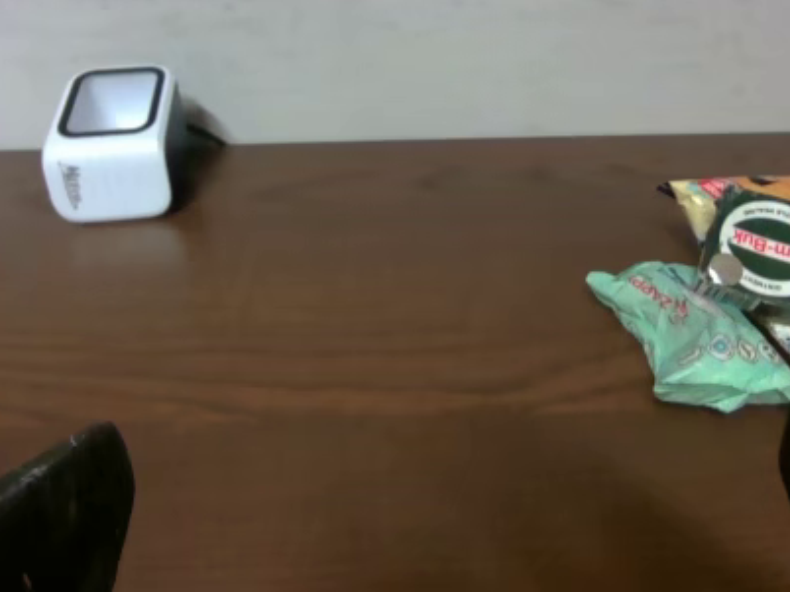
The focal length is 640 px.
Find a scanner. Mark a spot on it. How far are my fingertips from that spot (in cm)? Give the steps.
Where the fingertips would meet: at (439, 469), depth ≈ 9.5 cm
Scanner: at (112, 144), depth ≈ 47.0 cm
Forward = object depth − fingertip depth = 47.0 − 9.5 = 37.5 cm
Right of the fingertips ≈ -24.2 cm
Down from the fingertips ≈ -10.2 cm
Distance = √(forward² + right² + down²) = √(37.5² + (-24.2)² + (-10.2)²) = 45.8 cm
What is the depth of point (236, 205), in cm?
51.5
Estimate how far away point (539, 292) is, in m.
0.411
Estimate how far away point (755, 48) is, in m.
0.583
